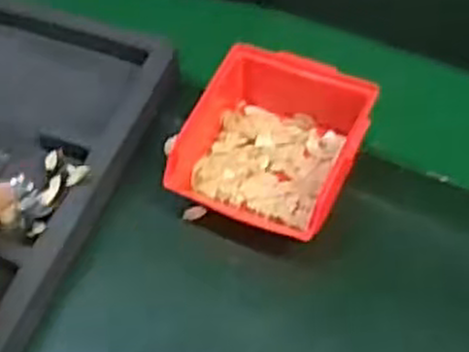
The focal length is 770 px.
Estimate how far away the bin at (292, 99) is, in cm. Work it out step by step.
Endpoints: (304, 57), (235, 222)
Real size ≈ 14.1 cm
Size in the image = √((304 - 235)² + (222 - 57)²) = 179 px
Depth = focal length · real size / size in the image = 770 · 14.1 / 179 = 60.7 cm
